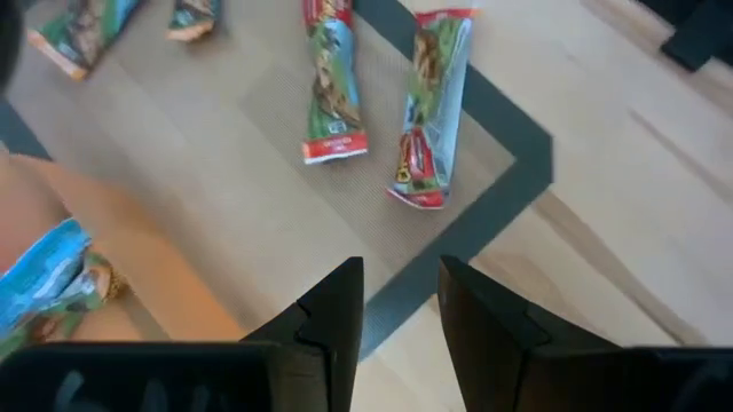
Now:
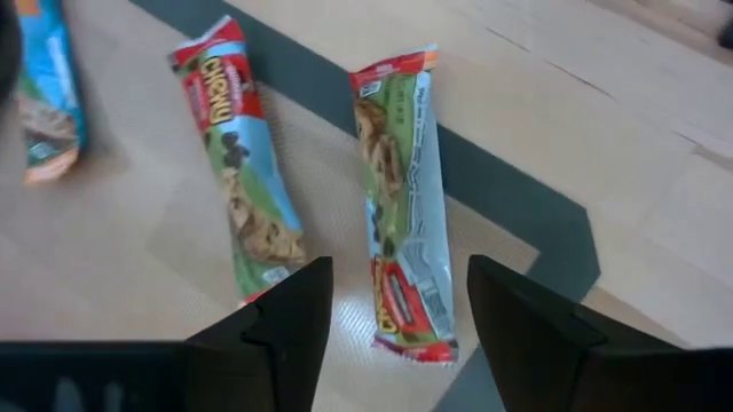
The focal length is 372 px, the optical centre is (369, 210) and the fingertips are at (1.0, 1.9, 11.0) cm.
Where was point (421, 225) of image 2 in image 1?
[443, 113]
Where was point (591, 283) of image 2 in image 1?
[545, 187]
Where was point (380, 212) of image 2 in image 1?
[417, 102]
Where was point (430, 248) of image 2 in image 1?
[443, 139]
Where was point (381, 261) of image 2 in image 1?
[411, 130]
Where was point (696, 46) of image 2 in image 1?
[645, 49]
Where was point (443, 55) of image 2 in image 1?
[485, 17]
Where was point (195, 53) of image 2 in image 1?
out of view
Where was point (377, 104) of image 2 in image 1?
[433, 33]
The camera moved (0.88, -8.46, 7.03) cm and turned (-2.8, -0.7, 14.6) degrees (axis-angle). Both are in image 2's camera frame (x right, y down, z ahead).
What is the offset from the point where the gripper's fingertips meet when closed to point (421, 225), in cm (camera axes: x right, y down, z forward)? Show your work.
In image 1: (443, 113)
Lens distortion: small
Without the rotation = (443, 113) rotated by (2.8, 0.7, -14.6) degrees = (419, 77)
Shift in y = 77 − 225 = -148 px
Pixels from centre = 77 − 210 = -133 px
Depth = (focal length × move down − pixels from centre × move ahead) ÷ shift = (372 × (-8.46) − (-133) × 7.03) ÷ (-148) = (-3147.12 − (-934.99)) ÷ (-148) = -2212.13 ÷ (-148) = 14.9 cm
Right of the camera = (x − centre x) × depth ÷ focal length = (421 − 369) × 14.9 ÷ 372 = 2.1 cm
Down from the camera = (y − centre y) × depth ÷ focal length = (225 − 210) × 14.9 ÷ 372 = 0.6 cm
From the fingertips = (right, down, depth) − fingertips = (2.1, 0.6, 14.9) − (1.0, 1.9, 11.0) = (1.1, -1.3, 3.9) cm
Between the fingers? no
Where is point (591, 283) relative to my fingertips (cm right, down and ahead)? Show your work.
In image 1: (545, 187)
Lens distortion: small
Without the rotation = (545, 187) rotated by (2.8, 0.7, -14.6) degrees = (538, 124)
Shift in y = 124 − 283 = -159 px
Pixels from centre = 124 − 210 = -86 px
Depth = (focal length × move down − pixels from centre × move ahead) ÷ shift = (372 × (-8.46) − (-86) × 7.03) ÷ (-159) = (-3147.12 − (-604.58)) ÷ (-159) = -2542.54 ÷ (-159) = 16.0 cm
Right of the camera ≈ 9.7 cm
Down from the camera ≈ 3.2 cm
From the fingertips = (right, down, depth) − fingertips = (9.7, 3.2, 16.0) − (1.0, 1.9, 11.0) = (8.7, 1.3, 5.0) cm
Between the fingers? no
